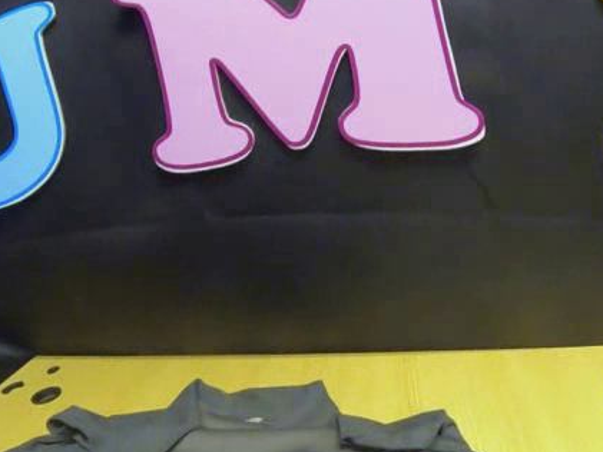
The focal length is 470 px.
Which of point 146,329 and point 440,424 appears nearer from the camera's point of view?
point 440,424

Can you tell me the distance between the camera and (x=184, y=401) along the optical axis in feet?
1.740

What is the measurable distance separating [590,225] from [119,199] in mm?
582

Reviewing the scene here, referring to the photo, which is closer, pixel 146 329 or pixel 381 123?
pixel 381 123

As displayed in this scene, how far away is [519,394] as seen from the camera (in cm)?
48.3

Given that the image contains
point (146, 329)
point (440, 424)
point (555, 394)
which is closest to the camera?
point (440, 424)

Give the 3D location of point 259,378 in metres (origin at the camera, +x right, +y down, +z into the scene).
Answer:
(-0.057, 0.240, 0.603)

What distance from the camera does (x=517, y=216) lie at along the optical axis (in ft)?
1.646

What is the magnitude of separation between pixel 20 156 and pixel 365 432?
574 mm

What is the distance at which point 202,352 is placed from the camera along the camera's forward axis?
2.201 feet

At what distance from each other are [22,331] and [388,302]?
0.626 m

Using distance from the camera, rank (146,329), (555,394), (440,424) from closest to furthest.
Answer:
(440,424), (555,394), (146,329)

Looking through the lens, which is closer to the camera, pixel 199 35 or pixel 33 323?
pixel 199 35

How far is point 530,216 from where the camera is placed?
50.0cm

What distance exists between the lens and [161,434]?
1.573ft

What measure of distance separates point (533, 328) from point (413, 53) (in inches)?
16.89

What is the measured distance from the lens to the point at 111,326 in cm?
66.4

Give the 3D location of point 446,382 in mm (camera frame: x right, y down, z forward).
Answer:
(190, 215, 533)

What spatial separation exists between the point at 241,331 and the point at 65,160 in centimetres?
36.5

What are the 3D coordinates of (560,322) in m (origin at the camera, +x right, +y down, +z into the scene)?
(0.367, 0.126, 0.562)

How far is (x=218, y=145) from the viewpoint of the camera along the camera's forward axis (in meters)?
0.506

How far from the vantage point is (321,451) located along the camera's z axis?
0.423m

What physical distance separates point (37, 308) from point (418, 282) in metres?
0.590
